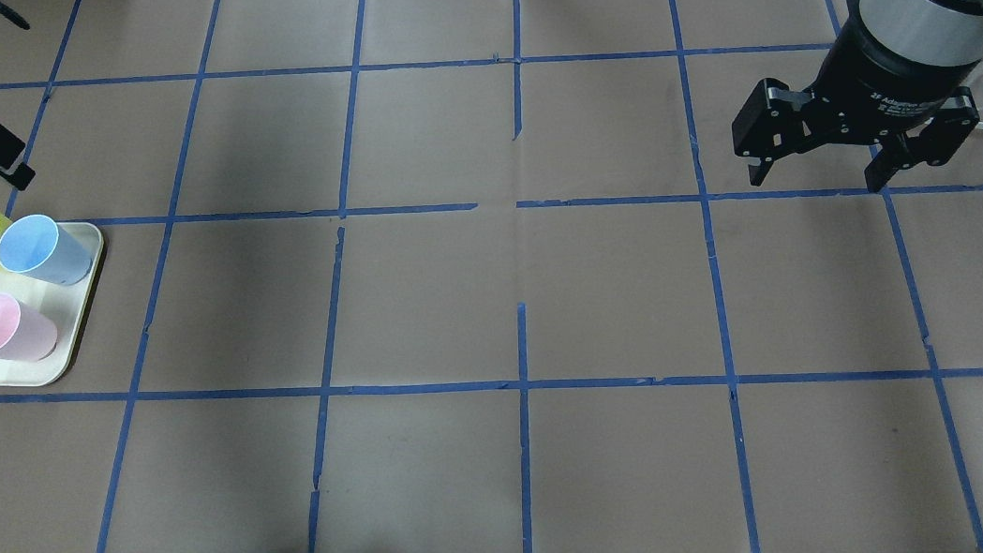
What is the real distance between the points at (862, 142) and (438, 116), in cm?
60.4
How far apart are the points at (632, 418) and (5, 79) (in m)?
1.071
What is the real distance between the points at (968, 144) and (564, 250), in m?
0.565
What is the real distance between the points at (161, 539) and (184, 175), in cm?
46.9
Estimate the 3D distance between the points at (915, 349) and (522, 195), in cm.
51.2
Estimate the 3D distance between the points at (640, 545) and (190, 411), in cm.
54.9
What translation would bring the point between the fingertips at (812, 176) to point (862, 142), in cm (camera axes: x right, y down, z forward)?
0.5, -2.0, -6.4
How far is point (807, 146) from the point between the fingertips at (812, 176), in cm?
7.3
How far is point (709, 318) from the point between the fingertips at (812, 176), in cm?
31.8
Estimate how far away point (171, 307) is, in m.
0.851
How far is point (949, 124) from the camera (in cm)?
44.4
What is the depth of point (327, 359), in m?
0.809
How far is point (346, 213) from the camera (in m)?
0.897
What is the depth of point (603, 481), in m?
0.738
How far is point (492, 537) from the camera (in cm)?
71.9
